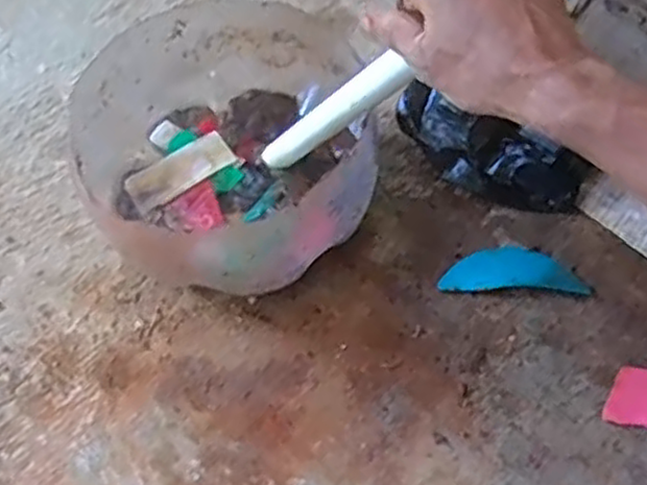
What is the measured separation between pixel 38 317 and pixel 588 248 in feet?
1.547

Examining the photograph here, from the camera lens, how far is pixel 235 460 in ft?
1.901

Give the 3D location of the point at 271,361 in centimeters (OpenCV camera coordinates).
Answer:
(-4.1, 9.6, 61.9)

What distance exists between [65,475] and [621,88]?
474 millimetres

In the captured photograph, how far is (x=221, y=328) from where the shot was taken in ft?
2.092

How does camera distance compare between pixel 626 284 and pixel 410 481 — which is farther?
pixel 626 284

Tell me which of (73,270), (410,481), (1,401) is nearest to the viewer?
(410,481)

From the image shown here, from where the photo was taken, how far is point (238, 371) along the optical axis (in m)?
0.616

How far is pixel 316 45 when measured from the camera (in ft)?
2.209

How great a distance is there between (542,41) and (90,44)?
1.870 ft

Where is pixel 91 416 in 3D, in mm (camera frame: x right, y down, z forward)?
(-181, 136, 606)

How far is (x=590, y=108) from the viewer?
0.383 metres

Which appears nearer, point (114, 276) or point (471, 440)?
point (471, 440)

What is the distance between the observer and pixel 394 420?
58.5 centimetres

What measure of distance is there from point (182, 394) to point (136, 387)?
38 millimetres

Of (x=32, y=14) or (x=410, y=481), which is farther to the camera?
(x=32, y=14)

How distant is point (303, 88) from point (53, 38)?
302mm

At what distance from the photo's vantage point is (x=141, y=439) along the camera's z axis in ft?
1.946

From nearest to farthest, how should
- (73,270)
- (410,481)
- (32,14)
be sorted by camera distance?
(410,481)
(73,270)
(32,14)

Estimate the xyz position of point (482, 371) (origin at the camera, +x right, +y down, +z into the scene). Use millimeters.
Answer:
(126, 103, 599)

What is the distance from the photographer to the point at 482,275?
641 millimetres

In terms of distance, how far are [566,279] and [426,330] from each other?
12.7 cm

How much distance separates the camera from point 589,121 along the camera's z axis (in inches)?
15.09
